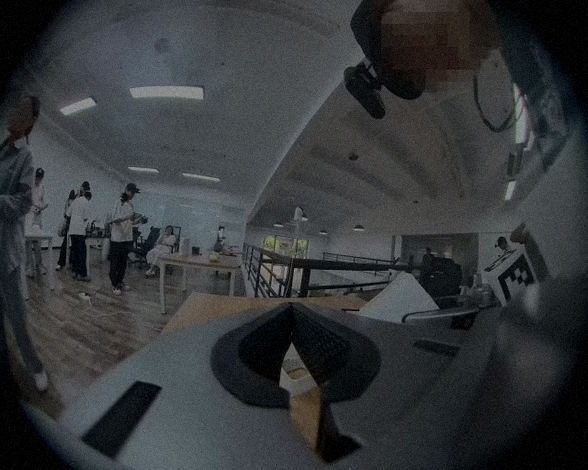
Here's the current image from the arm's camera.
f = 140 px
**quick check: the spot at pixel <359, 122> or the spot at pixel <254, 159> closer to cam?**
the spot at pixel <359, 122>

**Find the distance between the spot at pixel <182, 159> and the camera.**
12.2 ft

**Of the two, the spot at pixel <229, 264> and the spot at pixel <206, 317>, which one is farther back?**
the spot at pixel <229, 264>

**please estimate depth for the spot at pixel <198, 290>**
7.7 ft

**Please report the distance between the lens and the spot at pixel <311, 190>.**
17.4 ft

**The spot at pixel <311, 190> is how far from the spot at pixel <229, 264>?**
14.7 ft

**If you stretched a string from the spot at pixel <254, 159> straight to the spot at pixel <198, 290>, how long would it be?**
12.7 ft

